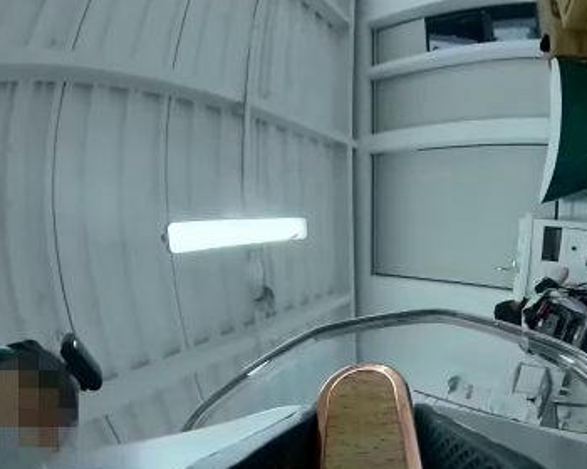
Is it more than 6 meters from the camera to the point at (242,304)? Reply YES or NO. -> NO.
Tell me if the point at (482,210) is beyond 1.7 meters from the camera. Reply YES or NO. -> YES.
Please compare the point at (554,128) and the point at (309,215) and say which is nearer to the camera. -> The point at (554,128), it seems.
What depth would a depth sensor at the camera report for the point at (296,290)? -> About 2.72 meters from the camera.
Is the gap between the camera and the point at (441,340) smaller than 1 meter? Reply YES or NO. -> NO.
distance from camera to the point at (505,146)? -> Its depth is about 2.02 meters.
